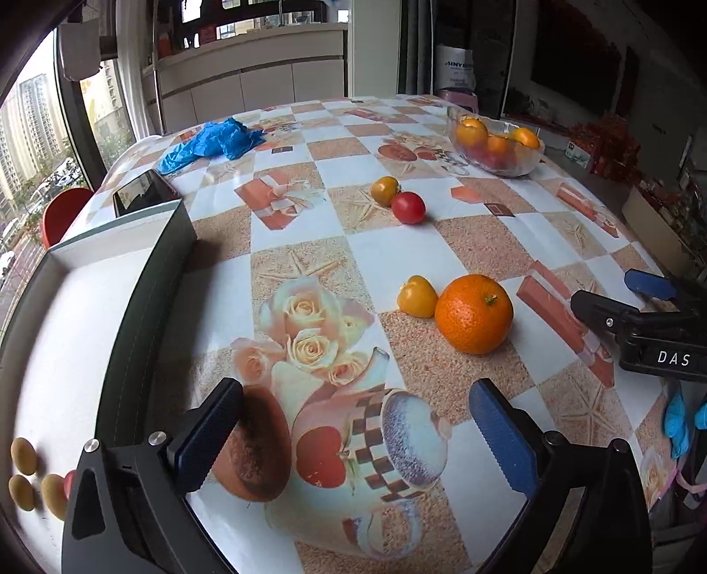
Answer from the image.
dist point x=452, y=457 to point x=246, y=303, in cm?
12.8 centimetres

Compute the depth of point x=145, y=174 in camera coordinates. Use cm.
26.7 centimetres

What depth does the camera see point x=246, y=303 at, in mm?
143 millimetres

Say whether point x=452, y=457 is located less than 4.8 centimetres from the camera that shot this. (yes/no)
no

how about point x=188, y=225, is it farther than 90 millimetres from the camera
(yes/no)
yes

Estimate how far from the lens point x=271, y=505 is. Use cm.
8.3 centimetres

